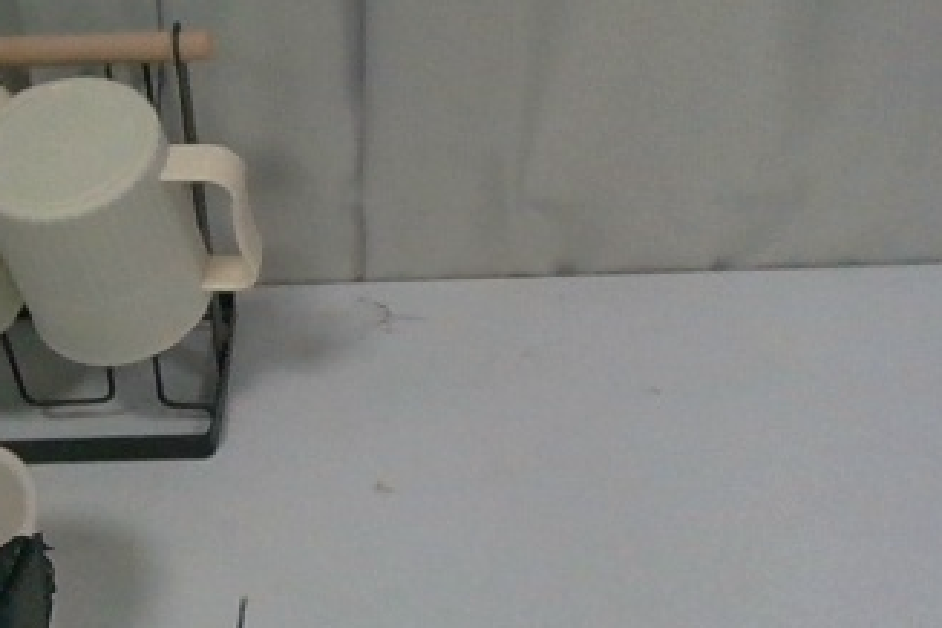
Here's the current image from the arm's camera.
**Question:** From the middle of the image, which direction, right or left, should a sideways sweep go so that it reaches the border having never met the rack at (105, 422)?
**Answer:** right

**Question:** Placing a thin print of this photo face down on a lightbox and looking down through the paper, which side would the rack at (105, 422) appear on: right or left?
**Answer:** right

